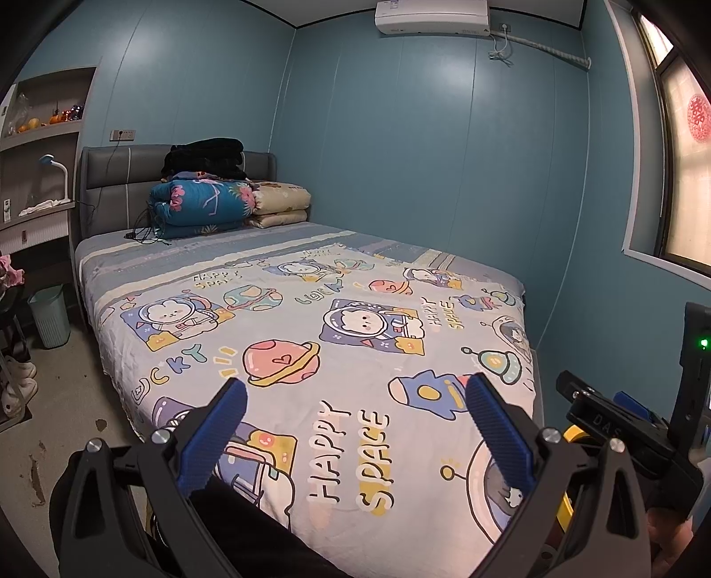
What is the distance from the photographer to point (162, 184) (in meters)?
1.241

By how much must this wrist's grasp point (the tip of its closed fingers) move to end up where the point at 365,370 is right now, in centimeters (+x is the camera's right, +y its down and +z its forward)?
(2.0, 9.8, 39.3)

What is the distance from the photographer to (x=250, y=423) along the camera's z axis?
34.9 cm

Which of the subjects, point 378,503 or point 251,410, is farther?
point 251,410

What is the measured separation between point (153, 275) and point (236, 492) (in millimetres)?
871

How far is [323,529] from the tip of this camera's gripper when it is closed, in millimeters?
241

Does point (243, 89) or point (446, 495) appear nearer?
point (446, 495)

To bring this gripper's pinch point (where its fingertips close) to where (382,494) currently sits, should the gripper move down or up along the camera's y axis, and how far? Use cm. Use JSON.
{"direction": "down", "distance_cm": 19.9}

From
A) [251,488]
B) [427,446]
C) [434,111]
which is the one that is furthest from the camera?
[434,111]

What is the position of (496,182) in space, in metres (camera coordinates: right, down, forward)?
(0.924, -0.789, 1.501)

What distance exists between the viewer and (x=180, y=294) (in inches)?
27.59

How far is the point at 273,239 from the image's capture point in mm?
1514

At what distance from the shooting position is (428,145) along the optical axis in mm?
1647

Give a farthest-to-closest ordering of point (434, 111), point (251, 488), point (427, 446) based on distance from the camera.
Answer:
point (434, 111) > point (427, 446) > point (251, 488)

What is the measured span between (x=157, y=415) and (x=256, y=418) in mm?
165

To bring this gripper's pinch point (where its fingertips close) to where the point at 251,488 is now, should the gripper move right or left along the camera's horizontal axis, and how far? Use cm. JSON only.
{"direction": "left", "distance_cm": 12.5}

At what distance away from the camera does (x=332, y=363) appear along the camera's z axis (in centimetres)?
52.9

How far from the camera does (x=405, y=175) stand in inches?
70.91

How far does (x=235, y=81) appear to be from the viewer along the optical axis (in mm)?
1638

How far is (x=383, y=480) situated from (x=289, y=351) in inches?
13.11

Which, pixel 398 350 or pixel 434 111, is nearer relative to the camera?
pixel 398 350

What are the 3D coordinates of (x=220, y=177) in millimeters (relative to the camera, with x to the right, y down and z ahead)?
(-848, -785, 1432)

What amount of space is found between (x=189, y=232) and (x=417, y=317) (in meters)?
1.347

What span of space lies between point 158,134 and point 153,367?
6.452ft

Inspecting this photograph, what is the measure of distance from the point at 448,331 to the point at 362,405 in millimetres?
386

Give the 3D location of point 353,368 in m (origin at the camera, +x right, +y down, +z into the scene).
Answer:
(-0.004, 0.129, 0.525)

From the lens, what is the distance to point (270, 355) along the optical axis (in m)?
0.520
